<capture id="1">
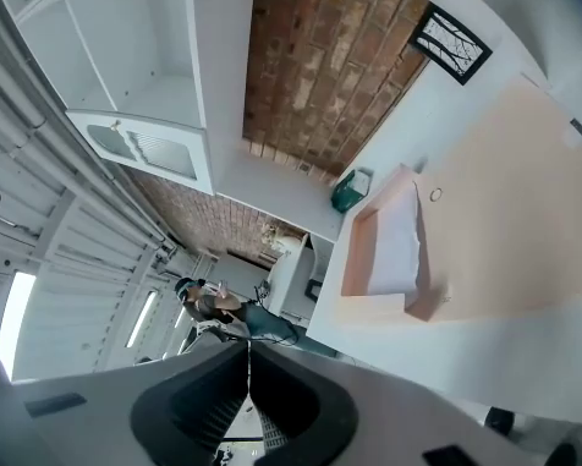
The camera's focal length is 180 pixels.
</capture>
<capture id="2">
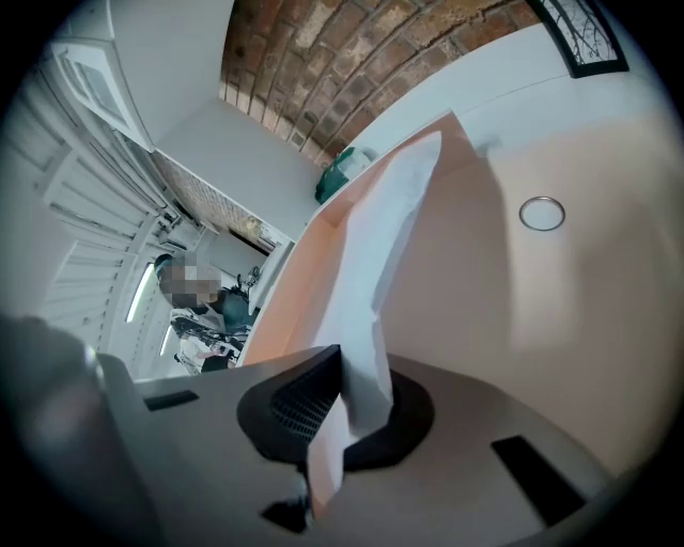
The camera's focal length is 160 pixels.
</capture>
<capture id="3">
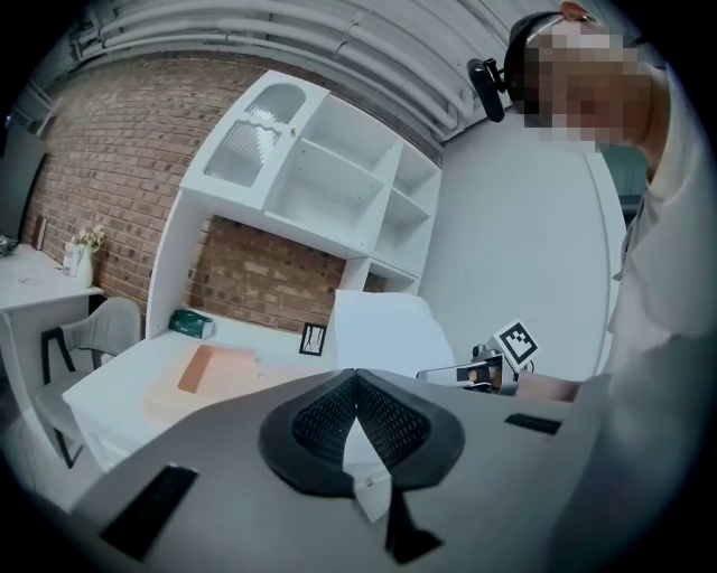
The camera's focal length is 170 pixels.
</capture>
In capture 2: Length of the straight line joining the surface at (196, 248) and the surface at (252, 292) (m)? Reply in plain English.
Straight line: 2.07 meters.
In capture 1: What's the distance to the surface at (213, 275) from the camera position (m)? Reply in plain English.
I'd say 2.50 meters.
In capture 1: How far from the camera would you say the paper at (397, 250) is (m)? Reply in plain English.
I'd estimate 0.39 meters.
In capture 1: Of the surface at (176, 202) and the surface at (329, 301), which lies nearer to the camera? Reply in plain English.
Looks like the surface at (329, 301).
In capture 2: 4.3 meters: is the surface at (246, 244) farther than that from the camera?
nope
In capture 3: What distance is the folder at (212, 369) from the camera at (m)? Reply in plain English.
Its depth is about 0.39 meters.
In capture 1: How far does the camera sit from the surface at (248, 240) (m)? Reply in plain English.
Depth: 1.99 meters.
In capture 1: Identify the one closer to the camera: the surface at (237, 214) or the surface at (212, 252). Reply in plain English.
The surface at (237, 214), I think.
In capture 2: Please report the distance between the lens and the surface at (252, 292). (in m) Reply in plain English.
Its depth is about 1.27 meters.
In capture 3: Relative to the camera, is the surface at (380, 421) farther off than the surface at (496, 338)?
nope
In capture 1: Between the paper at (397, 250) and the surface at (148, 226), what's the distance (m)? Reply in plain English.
Close to 2.68 meters.
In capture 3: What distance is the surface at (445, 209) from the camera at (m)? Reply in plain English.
About 1.15 meters from the camera.
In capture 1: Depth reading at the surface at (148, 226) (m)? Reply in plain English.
The surface at (148, 226) sits about 2.02 meters away.
